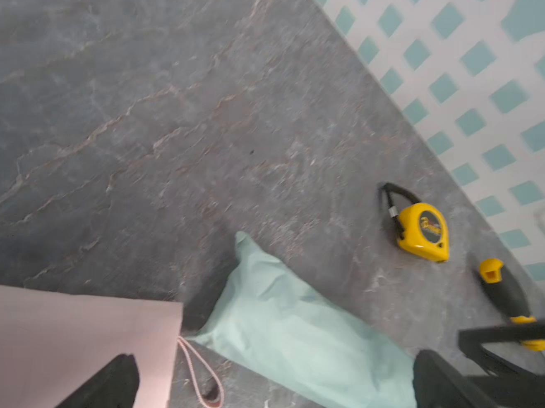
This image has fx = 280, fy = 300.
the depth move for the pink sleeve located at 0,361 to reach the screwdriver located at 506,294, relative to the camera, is farther
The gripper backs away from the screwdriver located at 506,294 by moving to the left.
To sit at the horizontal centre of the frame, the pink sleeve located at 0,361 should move right.
